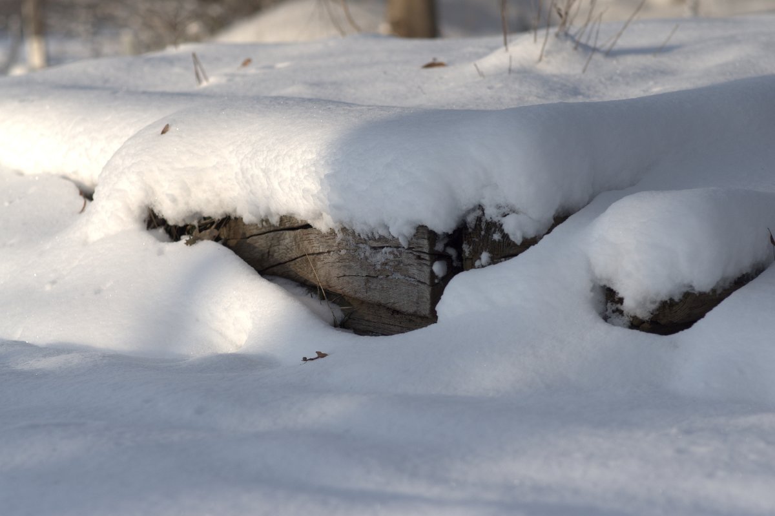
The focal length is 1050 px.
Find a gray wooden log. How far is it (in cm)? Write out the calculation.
Position in the image: (359, 264)
Edge pixels: (148, 224), (529, 245)
Apparent span = √((529 - 148)² + (245 - 224)²) = 382 px
Real span ≈ 53.6 cm
Depth = focal length · real span / apparent span = 1050 · 53.6 / 382 = 147.3 cm
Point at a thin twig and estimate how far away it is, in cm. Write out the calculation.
Position in the image: (322, 290)
Edge pixels: (305, 252), (338, 327)
Apparent span = √((338 - 305)² + (327 - 252)²) = 82 px
Real span ≈ 11.8 cm
Depth = focal length · real span / apparent span = 1050 · 11.8 / 82 = 151.1 cm
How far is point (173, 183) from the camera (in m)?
1.586
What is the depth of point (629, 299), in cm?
130.8
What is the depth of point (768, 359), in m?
1.235
